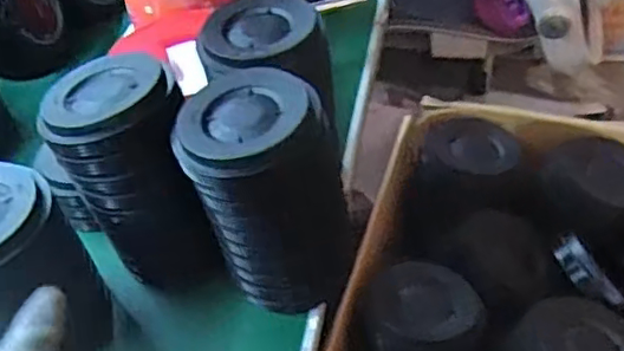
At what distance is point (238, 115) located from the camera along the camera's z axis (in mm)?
558

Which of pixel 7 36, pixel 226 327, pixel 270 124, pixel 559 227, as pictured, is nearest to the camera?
pixel 270 124

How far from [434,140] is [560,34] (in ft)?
1.79

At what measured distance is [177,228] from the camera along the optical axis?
0.66m

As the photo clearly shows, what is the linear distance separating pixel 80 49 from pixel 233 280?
21.48 inches

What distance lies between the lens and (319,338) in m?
0.64

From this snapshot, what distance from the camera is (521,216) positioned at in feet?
2.56

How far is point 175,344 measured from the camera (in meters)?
0.64

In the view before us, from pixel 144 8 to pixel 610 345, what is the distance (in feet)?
2.17

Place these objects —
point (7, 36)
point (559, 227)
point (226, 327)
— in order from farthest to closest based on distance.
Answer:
point (7, 36) → point (559, 227) → point (226, 327)

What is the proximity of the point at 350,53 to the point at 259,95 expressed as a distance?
482 mm

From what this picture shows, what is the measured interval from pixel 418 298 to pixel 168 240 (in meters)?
0.26

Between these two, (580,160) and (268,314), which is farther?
(580,160)

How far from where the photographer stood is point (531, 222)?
78.0cm

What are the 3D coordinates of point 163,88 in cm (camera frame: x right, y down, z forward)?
(-12.9, -7.6, 59.9)

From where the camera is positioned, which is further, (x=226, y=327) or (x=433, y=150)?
(x=433, y=150)

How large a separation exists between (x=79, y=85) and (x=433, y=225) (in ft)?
1.34

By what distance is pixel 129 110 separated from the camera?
0.59m

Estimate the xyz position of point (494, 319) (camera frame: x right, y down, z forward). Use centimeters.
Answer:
(18.5, 14.6, 69.6)

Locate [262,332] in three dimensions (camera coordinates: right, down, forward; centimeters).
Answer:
(-4.5, 14.4, 63.3)

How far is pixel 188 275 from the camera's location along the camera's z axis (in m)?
0.68

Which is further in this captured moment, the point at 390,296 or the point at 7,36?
the point at 7,36

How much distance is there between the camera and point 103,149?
23.99 inches
